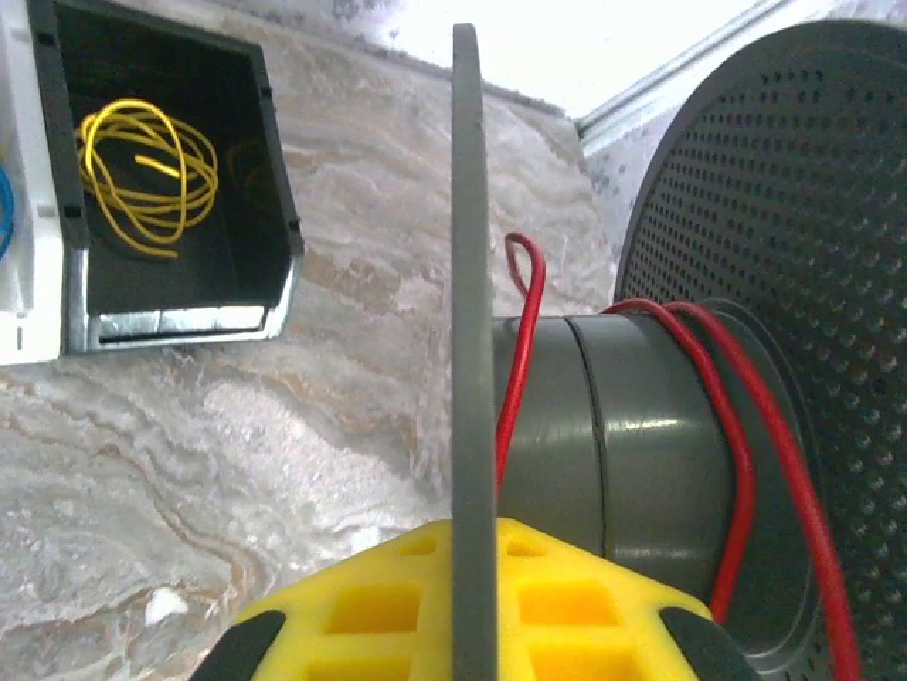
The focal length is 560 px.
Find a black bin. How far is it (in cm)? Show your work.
Pixel: (102, 53)
Edge pixels: (53, 179), (280, 155)
Size in the image = √((280 − 53)² + (179 − 155)²) = 228 px
Physical size ≈ 12.1 cm
Depth = focal length × physical size / size in the image = 560 × 12.1 / 228 = 29.7 cm
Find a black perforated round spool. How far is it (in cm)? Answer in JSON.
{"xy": [770, 212], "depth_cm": 12.2}
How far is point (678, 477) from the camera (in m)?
0.12
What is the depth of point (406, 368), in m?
0.46
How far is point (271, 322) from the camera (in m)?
0.35
